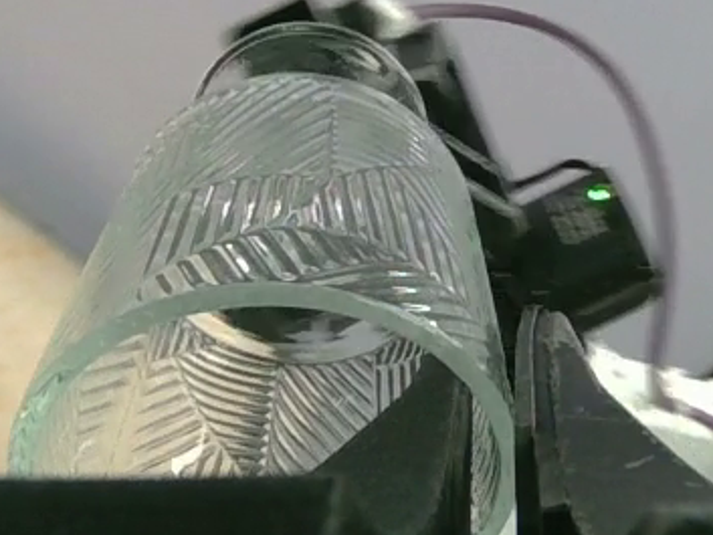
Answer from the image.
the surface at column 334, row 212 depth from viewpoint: 12.8 centimeters
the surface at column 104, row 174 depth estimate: 87.1 centimeters
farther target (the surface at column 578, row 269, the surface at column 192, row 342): the surface at column 578, row 269
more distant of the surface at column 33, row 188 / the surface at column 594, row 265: the surface at column 33, row 188
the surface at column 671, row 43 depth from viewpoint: 69.6 centimeters
